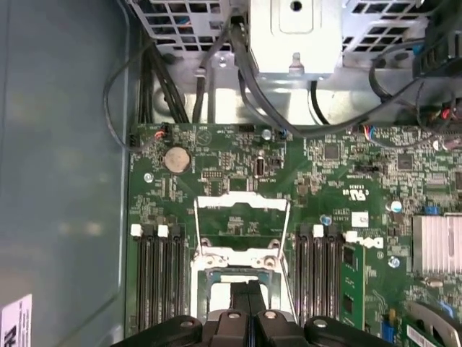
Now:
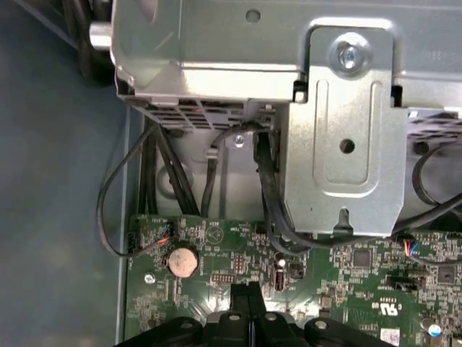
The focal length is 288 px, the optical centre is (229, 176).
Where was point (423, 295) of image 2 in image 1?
[386, 181]
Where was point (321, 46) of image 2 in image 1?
out of view
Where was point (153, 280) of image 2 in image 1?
[151, 179]
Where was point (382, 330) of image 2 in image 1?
[352, 213]
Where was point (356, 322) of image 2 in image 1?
[330, 207]
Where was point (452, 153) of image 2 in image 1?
[406, 66]
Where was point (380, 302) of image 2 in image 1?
[349, 189]
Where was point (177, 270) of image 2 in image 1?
[172, 166]
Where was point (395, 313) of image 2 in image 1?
[363, 198]
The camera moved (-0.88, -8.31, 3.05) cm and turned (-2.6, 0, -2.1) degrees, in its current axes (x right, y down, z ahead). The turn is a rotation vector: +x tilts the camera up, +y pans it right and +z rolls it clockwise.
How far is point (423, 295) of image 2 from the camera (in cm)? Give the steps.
Same point in image 1: (386, 181)
Lens distortion: small
With the camera's turn undone = (386, 181) rotated by (2.6, 0, 2.1) degrees = (386, 174)
Shift in y = 174 - 295 = -121 px
Pixels from centre = 174 - 176 = -2 px
Depth = (focal length * move down - pixels from centre * move ahead) / shift = (288 * (-8.31) - (-2) * 3.05) / (-121) = (-2393.28 - (-6.1)) / (-121) = -2387.18 / (-121) = 19.7 cm
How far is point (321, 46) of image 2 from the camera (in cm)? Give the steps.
Same point in image 1: out of view, so can't triangulate
Depth ~ 11.6 cm
